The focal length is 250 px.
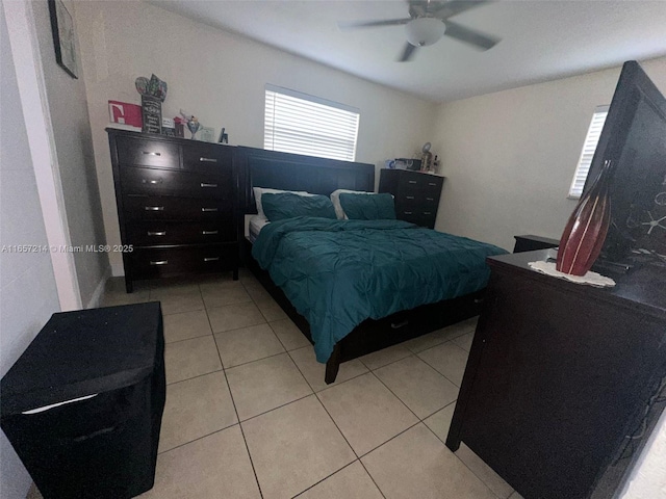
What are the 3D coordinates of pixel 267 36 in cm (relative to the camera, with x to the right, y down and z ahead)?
(-64, -209, 250)

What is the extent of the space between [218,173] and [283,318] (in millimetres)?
1458

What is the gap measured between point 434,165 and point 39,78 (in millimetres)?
4168

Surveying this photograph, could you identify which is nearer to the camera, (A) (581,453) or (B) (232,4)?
(A) (581,453)

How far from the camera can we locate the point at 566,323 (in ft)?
2.59

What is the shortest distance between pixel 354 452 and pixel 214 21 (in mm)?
3435

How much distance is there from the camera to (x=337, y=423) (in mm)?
1240

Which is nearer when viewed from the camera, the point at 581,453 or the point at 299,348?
the point at 581,453

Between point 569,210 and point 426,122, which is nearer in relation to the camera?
point 569,210

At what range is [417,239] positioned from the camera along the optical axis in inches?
82.8

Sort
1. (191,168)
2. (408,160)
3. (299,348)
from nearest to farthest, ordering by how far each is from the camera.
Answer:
(299,348) < (191,168) < (408,160)

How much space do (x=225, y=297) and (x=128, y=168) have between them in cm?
130

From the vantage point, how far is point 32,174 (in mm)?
1044

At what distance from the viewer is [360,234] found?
2.17m

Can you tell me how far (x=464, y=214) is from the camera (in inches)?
149

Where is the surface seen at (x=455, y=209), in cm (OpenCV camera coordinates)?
(188, -62, 391)

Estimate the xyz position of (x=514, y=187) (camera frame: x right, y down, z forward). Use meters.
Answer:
(2.29, -0.78, 3.21)

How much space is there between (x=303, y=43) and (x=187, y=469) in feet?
10.8

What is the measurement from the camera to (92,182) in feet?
7.11

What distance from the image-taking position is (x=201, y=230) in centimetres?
238

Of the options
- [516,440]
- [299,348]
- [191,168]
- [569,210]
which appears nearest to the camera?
[516,440]

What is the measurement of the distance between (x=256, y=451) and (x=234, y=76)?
315 cm

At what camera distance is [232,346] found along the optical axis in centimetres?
171
